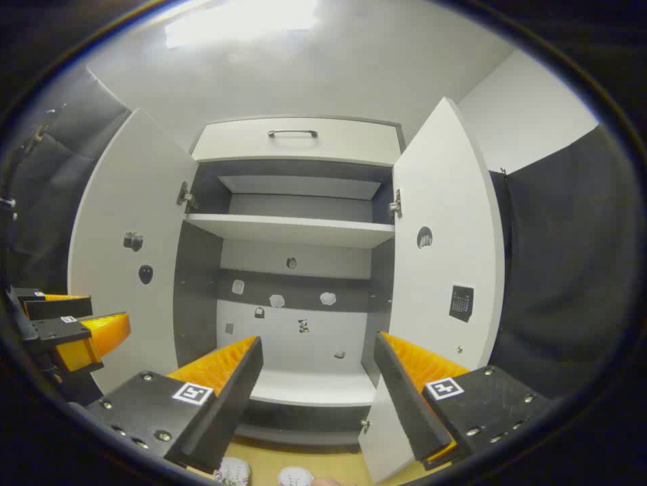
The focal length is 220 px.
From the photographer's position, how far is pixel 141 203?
0.288 metres

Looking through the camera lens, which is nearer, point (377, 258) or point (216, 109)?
point (377, 258)

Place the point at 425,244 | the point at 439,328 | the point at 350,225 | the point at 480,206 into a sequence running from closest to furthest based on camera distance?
the point at 480,206
the point at 439,328
the point at 425,244
the point at 350,225

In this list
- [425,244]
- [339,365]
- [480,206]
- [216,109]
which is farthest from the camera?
[216,109]

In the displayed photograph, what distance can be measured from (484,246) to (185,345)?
0.662m

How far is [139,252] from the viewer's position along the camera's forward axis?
0.293 meters

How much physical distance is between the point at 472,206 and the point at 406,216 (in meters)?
0.196

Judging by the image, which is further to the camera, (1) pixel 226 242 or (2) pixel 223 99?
(2) pixel 223 99

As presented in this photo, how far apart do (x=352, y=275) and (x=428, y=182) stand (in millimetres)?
468

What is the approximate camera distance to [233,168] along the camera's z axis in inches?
20.68

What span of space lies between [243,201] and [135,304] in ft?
1.847

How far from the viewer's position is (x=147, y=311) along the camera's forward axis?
30.4 cm

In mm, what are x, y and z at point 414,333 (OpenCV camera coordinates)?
(143, 158, 292)

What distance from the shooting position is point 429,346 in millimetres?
237

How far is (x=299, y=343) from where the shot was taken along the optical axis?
644mm

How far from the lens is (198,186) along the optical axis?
1.624 feet

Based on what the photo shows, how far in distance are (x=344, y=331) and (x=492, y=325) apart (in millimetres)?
575

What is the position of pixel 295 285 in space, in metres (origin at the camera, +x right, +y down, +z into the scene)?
(-0.091, 0.160, 0.696)

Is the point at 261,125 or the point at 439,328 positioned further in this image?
the point at 261,125

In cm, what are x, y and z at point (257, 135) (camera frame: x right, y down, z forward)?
(-17.0, -32.4, 49.2)

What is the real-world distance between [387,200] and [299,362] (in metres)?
0.634

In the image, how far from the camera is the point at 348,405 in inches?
14.71

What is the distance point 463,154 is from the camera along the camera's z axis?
205mm
